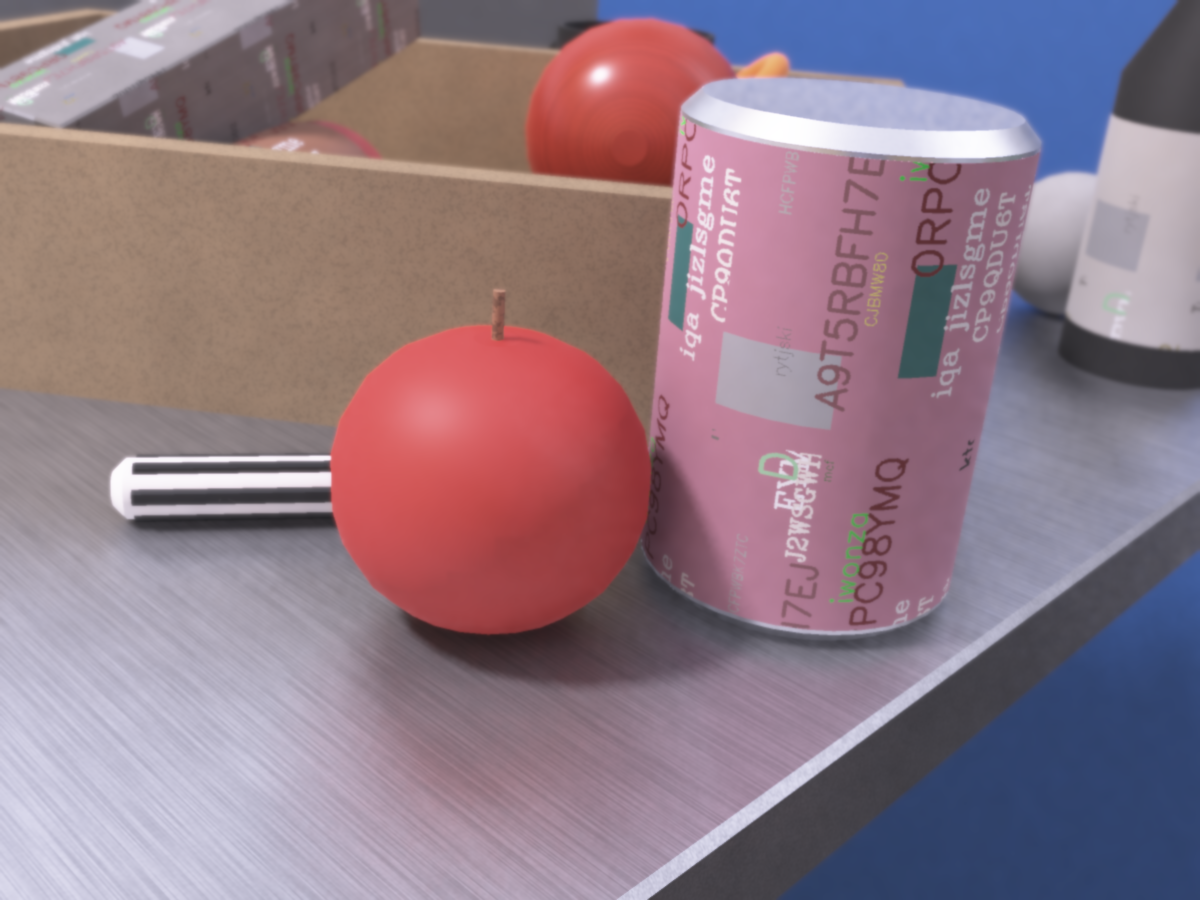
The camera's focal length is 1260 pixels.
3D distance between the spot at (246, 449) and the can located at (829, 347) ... 17.4 cm.
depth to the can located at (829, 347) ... 24.4 cm.
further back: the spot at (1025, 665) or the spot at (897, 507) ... The spot at (1025, 665).
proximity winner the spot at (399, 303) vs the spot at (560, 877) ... The spot at (560, 877).
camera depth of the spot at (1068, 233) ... 48.6 cm.
